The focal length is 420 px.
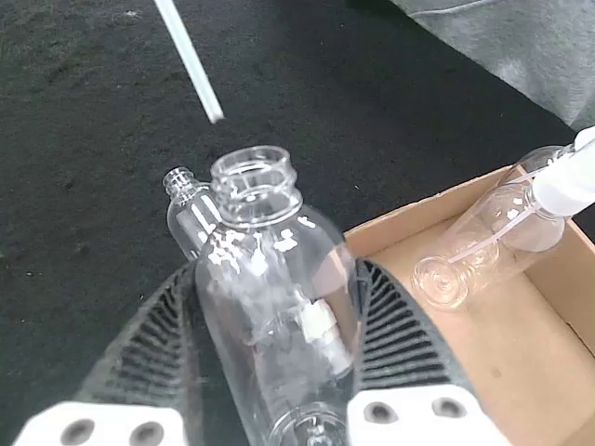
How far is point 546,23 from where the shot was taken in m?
0.336

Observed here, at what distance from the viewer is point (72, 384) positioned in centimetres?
20.9

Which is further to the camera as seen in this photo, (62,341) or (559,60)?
(559,60)

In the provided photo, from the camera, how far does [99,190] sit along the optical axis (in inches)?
10.52

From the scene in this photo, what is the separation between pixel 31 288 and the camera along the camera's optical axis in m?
0.229

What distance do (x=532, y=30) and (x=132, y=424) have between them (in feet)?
1.317

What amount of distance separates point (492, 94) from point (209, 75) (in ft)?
0.824

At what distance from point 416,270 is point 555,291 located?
0.089 m

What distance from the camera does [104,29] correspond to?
1.126 feet

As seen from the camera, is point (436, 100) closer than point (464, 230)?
No

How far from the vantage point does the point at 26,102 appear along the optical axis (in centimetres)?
29.2

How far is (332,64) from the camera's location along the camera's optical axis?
36.8 cm

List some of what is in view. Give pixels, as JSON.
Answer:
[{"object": "clear uncapped bottle", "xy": [255, 232]}]

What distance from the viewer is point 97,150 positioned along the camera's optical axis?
282 millimetres

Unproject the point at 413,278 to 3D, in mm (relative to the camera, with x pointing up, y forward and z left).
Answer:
(-39, 271, -78)

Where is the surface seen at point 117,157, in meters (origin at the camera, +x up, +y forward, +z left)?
(0.040, 0.282, 0.116)

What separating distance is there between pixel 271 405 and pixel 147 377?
1.67 inches
